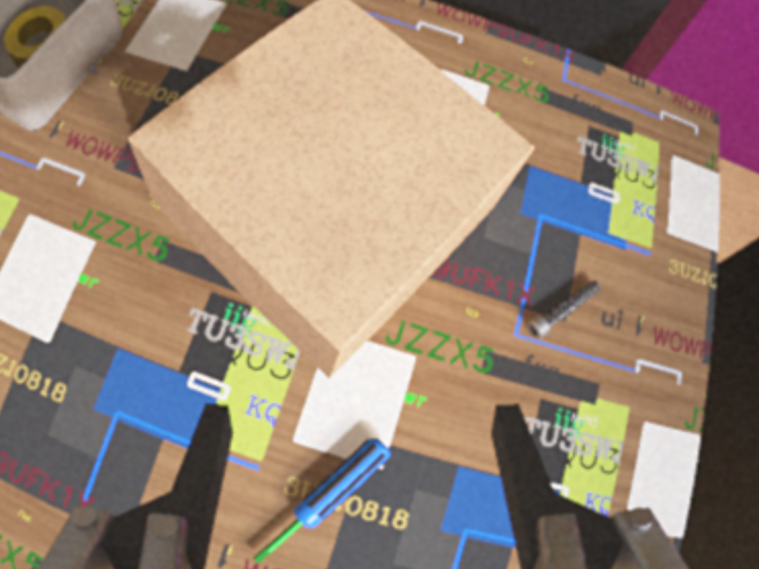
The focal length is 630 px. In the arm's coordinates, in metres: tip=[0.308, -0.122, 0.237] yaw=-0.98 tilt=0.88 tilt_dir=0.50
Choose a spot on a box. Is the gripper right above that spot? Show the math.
Box: pixel (328, 174)
Where the gripper would land if lowered vertically: (313, 461)
Gap right in the picture ≈ 0.000 m
Gap up in the picture ≈ 0.151 m
Picture right, in the arm's axes = (cos(yaw), sin(yaw)) = (cos(-0.98), sin(-0.98)) = (0.557, -0.830)
Picture up, in the arm's axes = (-sin(yaw), cos(yaw)) = (0.830, 0.557)
Move = gap right · picture right + gap up · picture up = 0.000 · (0.557, -0.830) + 0.151 · (0.830, 0.557) = (0.125, 0.084) m
Target = tip + move = (0.308, -0.122) + (0.125, 0.084) = (0.433, -0.038) m
Distance to move = √(0.125² + 0.084²) = 0.151 m
Lined up (within 0.02 m)? 0.151 ≥ 0.02, so no
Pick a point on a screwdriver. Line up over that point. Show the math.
Screwdriver: pixel (334, 490)
Where the gripper would land if lowered vertically: (313, 461)
Gap right in the picture ≈ 0.012 m
Gap up in the picture ≈ -0.018 m
Picture right, in the arm's axes = (cos(yaw), sin(yaw)) = (cos(-0.98), sin(-0.98)) = (0.557, -0.830)
Picture up, in the arm's axes = (-sin(yaw), cos(yaw)) = (0.830, 0.557)
Move = gap right · picture right + gap up · picture up = 0.012 · (0.557, -0.830) + (-0.018) · (0.830, 0.557) = (-0.008, -0.020) m
Target = tip + move = (0.308, -0.122) + (-0.008, -0.020) = (0.300, -0.142) m
Distance to move = √((-0.008)² + (-0.020)²) = 0.022 m
Already lined up (within 0.02 m)? 0.022 ≥ 0.02, so no
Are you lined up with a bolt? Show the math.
Bolt: pixel (561, 310)
Where the gripper would land if lowered vertically: (313, 461)
Gap right in the picture ≈ 0.168 m
Gap up in the picture ≈ 0.099 m
Picture right, in the arm's axes = (cos(yaw), sin(yaw)) = (cos(-0.98), sin(-0.98)) = (0.557, -0.830)
Picture up, in the arm's axes = (-sin(yaw), cos(yaw)) = (0.830, 0.557)
Move = gap right · picture right + gap up · picture up = 0.168 · (0.557, -0.830) + 0.099 · (0.830, 0.557) = (0.176, -0.084) m
Target = tip + move = (0.308, -0.122) + (0.176, -0.084) = (0.484, -0.206) m
Distance to move = √(0.176² + (-0.084)²) = 0.195 m
Lined up (within 0.02 m)? 0.195 ≥ 0.02, so no
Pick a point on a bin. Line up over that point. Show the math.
Bin: pixel (58, 58)
Where the gripper would land if lowered vertically: (313, 461)
Gap right in the picture ≈ -0.202 m
Gap up in the picture ≈ 0.261 m
Picture right, in the arm's axes = (cos(yaw), sin(yaw)) = (cos(-0.98), sin(-0.98)) = (0.557, -0.830)
Picture up, in the arm's axes = (-sin(yaw), cos(yaw)) = (0.830, 0.557)
Move = gap right · picture right + gap up · picture up = -0.202 · (0.557, -0.830) + 0.261 · (0.830, 0.557) = (0.104, 0.313) m
Target = tip + move = (0.308, -0.122) + (0.104, 0.313) = (0.412, 0.191) m
Distance to move = √(0.104² + 0.313²) = 0.330 m
Already lined up (within 0.02 m)? 0.330 ≥ 0.02, so no
